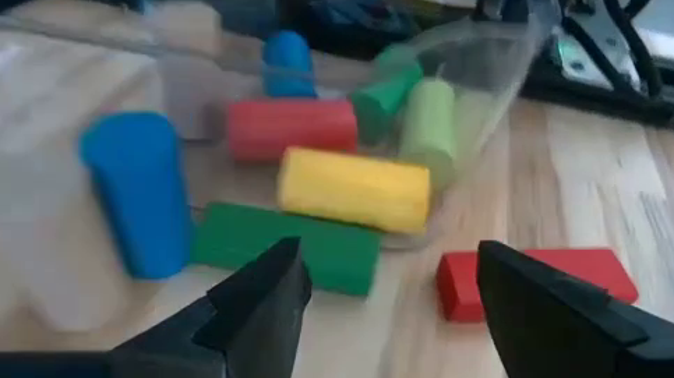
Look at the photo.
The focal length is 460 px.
Suppose the blue cylinder @ (130, 141) is rotated so it points at the red block @ (455, 274). Does it then point right or left in the camera's view?
Answer:
right
Suppose the lens faces south horizontally: is the blue cylinder @ (130, 141) more to the east or west of the image centre?
Answer:
east
Suppose the image were accidentally flipped left-to-right. On which side of centre would the red block @ (455, 274) then be, left or right?
Answer:
left
